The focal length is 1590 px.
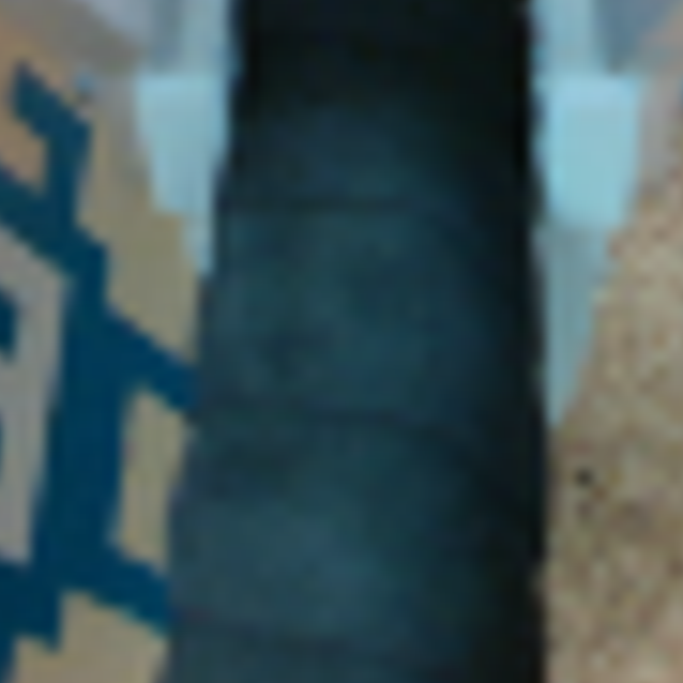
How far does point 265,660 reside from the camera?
12.8cm

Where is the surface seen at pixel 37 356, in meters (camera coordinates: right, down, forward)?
(-0.035, 0.002, 0.185)

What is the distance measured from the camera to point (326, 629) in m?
0.127

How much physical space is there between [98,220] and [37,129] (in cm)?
1.4

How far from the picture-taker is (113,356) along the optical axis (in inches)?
7.77

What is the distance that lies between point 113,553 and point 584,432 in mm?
111

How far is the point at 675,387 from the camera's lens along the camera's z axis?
0.900 ft

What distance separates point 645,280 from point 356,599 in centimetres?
16.9

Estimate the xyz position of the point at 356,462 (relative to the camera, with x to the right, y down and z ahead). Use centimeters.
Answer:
(0.1, 1.0, 13.1)

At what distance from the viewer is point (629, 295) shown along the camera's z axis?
11.20 inches

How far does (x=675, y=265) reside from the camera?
0.283 metres

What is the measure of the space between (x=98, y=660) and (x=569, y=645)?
104mm

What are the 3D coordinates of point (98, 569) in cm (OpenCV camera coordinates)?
(-2.8, 2.7, 18.8)

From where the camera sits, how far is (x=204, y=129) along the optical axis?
0.151m

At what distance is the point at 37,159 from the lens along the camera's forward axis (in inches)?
7.50

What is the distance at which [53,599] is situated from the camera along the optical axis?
0.594 ft
